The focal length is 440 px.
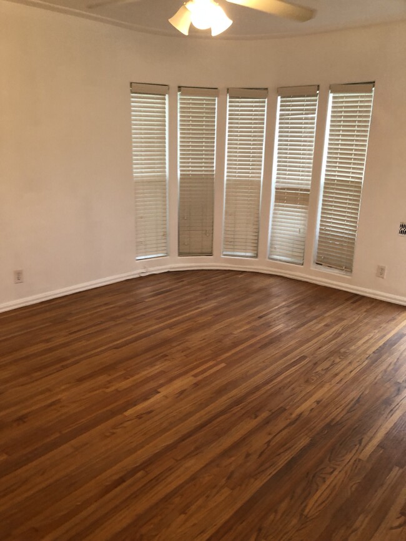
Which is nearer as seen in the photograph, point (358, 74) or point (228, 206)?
point (358, 74)

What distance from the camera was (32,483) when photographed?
80.7 inches

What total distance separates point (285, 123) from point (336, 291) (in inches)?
76.8

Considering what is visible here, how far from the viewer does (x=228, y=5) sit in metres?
3.67

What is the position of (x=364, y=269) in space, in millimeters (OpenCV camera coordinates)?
(1710, -7, 4664)

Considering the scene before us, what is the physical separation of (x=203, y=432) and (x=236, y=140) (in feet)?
12.0

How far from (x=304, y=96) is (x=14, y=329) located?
146 inches

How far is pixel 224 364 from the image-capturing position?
318 cm

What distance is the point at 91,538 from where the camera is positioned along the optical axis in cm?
178

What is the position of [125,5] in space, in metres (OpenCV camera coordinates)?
(-0.66, -2.24, 3.72)

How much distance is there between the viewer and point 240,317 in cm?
405

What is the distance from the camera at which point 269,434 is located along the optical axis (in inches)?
96.2

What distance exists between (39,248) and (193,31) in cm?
267

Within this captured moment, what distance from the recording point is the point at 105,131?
4.52 metres

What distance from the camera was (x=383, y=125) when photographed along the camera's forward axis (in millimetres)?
4270

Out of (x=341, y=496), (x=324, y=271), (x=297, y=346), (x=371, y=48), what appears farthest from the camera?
(x=324, y=271)

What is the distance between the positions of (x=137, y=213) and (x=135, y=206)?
10 centimetres

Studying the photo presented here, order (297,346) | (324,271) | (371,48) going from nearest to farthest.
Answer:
(297,346), (371,48), (324,271)

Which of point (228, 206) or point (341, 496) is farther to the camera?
point (228, 206)

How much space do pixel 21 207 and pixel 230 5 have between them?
2.52 meters

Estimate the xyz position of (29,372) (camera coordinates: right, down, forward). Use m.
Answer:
(-1.19, 0.70, 3.02)

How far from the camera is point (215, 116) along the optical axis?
5078 millimetres

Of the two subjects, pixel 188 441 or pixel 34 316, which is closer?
pixel 188 441
